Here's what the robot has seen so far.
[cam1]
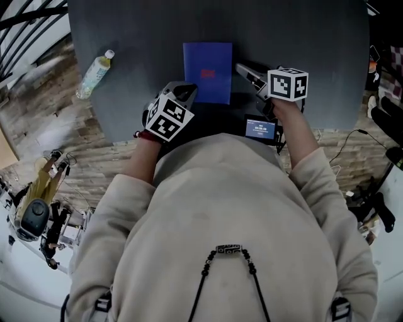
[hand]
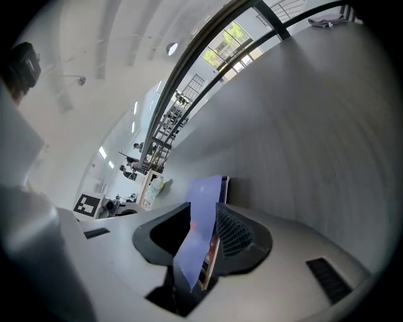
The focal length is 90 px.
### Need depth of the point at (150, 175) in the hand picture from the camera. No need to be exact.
Estimated at 1720 millimetres.

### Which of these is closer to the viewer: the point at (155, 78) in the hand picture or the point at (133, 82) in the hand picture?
Should be the point at (133, 82) in the hand picture.

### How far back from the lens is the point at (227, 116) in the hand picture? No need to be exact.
Maybe 285 millimetres.

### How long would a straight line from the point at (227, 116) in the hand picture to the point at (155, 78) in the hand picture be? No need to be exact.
~5267 millimetres

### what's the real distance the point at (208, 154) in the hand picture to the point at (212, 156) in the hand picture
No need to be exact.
About 27 millimetres apart.

